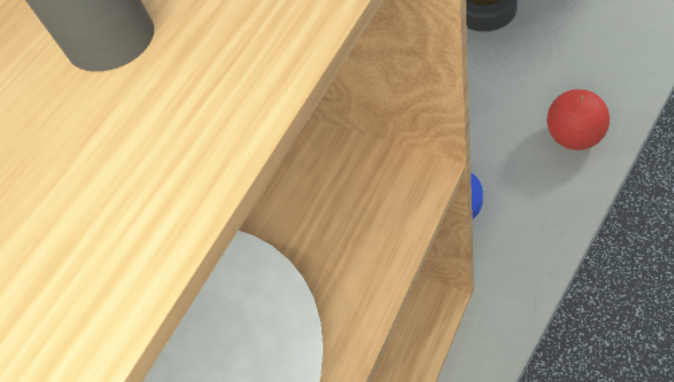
[request] depth from camera for point (516,115)
Measure in cm. Leave out the unit.
[reply] 87.7
[request] Compute the norm of the vector from point (32,42) to point (409,342). Measure in cm. Leave out the unit.
[reply] 52.9
[request] Which lies at the greater depth: point (32,42) or point (217,209)?
[reply] point (32,42)
